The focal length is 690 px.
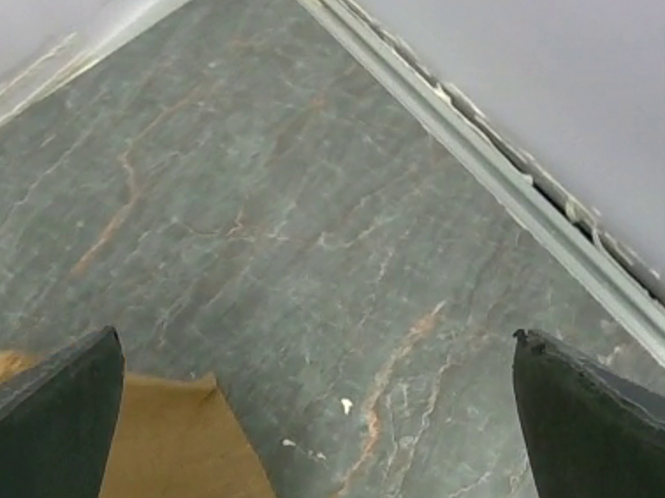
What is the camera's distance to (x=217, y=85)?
1.930 ft

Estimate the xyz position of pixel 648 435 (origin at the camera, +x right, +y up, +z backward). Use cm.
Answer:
(4.2, -2.5, -9.0)

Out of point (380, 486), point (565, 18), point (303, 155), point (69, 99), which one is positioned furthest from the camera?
point (69, 99)

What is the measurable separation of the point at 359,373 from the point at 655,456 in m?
0.40

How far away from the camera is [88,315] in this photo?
51.8 centimetres

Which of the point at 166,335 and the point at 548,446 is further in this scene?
the point at 166,335

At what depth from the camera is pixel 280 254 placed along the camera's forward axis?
521mm

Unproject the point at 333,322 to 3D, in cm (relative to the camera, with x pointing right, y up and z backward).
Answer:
(0.1, -5.4, -49.5)

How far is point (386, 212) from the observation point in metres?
0.52

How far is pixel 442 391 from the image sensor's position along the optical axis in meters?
0.47

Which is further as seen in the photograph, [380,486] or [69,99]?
[69,99]

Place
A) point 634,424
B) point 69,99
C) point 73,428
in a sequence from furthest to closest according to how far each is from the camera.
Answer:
point 69,99 > point 73,428 > point 634,424

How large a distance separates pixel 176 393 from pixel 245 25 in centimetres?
34.1

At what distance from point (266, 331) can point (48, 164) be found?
0.24 m

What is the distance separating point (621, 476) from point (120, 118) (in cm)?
55.7

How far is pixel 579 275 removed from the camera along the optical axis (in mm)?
488

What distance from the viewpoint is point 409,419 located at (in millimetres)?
462

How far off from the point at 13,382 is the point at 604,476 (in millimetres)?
94

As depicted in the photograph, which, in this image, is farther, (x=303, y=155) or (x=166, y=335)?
(x=303, y=155)

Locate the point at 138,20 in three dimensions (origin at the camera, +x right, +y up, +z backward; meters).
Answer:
(-0.176, 0.206, -0.624)

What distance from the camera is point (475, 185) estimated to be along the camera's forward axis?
0.52m

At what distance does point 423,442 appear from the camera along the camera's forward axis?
45.5 cm

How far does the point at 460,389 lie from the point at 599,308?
11.3cm
